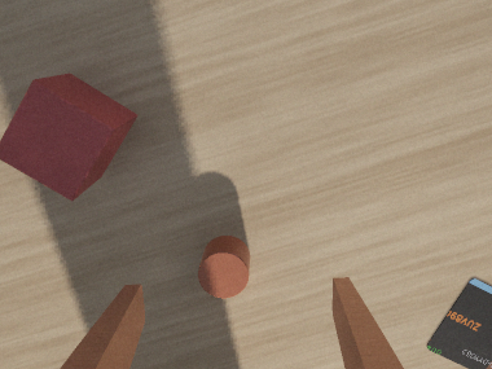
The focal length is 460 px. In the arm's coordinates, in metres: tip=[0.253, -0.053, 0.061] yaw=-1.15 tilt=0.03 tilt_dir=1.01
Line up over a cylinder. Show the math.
Cylinder: pixel (224, 267)
Where the gripper would land: (248, 203)
Gap right in the image ~ -0.014 m
Gap up in the image ~ -0.028 m
Image right, in the arm's axes = (cos(yaw), sin(yaw)) = (cos(-1.15), sin(-1.15)) = (0.408, -0.913)
Image up, in the arm's axes = (-sin(yaw), cos(yaw)) = (0.913, 0.408)
Move = gap right * image right + gap up * image up = -0.014 * (0.408, -0.913) + (-0.028) * (0.913, 0.408) = (-0.031, 0.001) m
Target = tip + move = (0.253, -0.053) + (-0.031, 0.001) = (0.222, -0.052) m
Distance to move = sqrt((-0.031)**2 + 0.001**2) = 0.031 m
Lined up before moving (within 0.02 m)? 0.031 >= 0.02, so no
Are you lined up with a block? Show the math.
Block: pixel (65, 134)
Where the gripper would land: (248, 203)
Gap right in the image ~ -0.082 m
Gap up in the image ~ 0.052 m
Image right, in the arm's axes = (cos(yaw), sin(yaw)) = (cos(-1.15), sin(-1.15)) = (0.408, -0.913)
Image up, in the arm's axes = (-sin(yaw), cos(yaw)) = (0.913, 0.408)
Move = gap right * image right + gap up * image up = -0.082 * (0.408, -0.913) + 0.052 * (0.913, 0.408) = (0.014, 0.096) m
Target = tip + move = (0.253, -0.053) + (0.014, 0.096) = (0.267, 0.043) m
Distance to move = sqrt(0.014**2 + 0.096**2) = 0.097 m
Lined up (within 0.02 m)? 0.097 >= 0.02, so no
